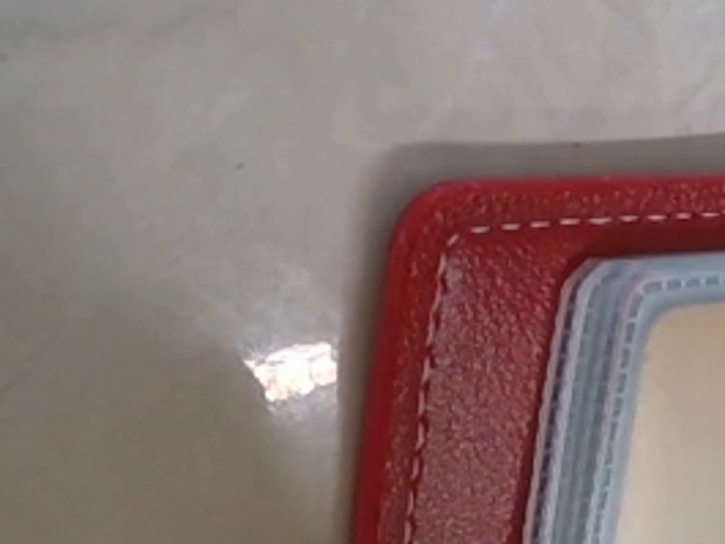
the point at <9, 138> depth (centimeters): 6.5
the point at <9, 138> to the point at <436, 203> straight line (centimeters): 3.1
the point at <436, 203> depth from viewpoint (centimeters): 8.0
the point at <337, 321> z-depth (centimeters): 8.1
